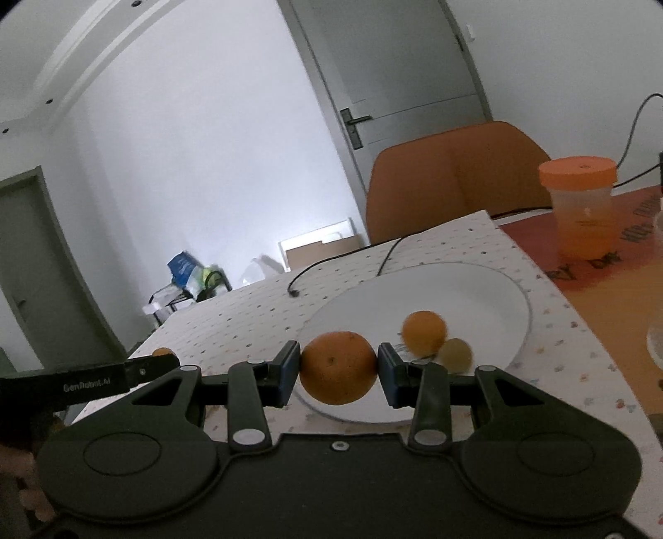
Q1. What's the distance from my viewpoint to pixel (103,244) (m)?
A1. 2.013

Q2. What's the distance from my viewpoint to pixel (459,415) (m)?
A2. 0.183

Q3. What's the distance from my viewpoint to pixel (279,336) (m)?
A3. 0.373

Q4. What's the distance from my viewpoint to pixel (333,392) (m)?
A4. 0.118

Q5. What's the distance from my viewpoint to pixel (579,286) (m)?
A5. 0.244

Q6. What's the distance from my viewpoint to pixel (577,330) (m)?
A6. 0.191

